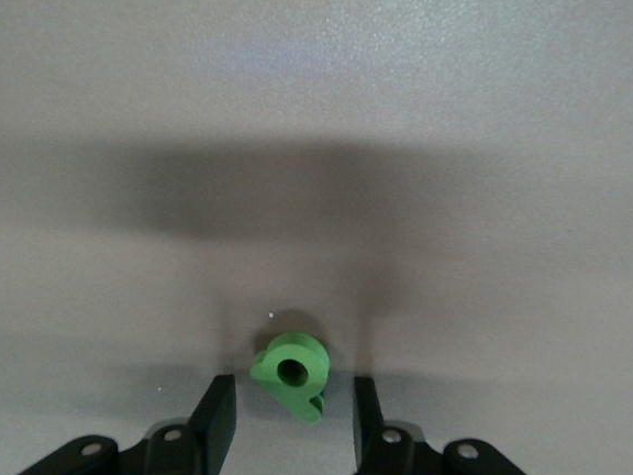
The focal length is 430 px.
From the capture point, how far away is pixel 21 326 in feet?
0.53

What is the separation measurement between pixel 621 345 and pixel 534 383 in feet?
0.10

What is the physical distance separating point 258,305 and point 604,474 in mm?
148

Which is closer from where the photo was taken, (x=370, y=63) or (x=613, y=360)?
(x=370, y=63)

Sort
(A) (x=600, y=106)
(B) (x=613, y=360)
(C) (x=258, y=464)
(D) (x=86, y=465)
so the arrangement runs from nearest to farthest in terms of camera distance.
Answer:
1. (D) (x=86, y=465)
2. (A) (x=600, y=106)
3. (B) (x=613, y=360)
4. (C) (x=258, y=464)

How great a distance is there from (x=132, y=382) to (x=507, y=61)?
171mm

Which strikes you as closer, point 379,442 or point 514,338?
point 379,442

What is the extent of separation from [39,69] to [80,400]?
0.12 m

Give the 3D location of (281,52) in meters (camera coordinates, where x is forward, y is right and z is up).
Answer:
(0.126, -0.010, 0.054)

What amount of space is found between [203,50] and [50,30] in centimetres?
4.7

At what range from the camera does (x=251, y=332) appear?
154 millimetres

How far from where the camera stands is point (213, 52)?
0.13 m

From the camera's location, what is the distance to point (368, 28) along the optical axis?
0.12 m

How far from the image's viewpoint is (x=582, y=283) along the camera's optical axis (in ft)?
0.45

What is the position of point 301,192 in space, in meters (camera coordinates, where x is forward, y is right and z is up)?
(0.138, -0.005, 0.014)

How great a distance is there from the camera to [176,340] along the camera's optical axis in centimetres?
15.8

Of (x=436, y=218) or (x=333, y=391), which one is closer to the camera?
(x=436, y=218)

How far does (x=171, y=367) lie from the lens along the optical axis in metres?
0.16

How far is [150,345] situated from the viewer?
6.27 inches

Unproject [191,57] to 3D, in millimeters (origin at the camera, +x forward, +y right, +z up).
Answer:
(128, -37, 54)

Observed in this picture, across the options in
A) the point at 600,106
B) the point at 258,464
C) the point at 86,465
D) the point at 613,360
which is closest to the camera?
the point at 86,465

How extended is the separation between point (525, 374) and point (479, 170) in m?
0.08

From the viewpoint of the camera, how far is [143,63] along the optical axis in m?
0.13
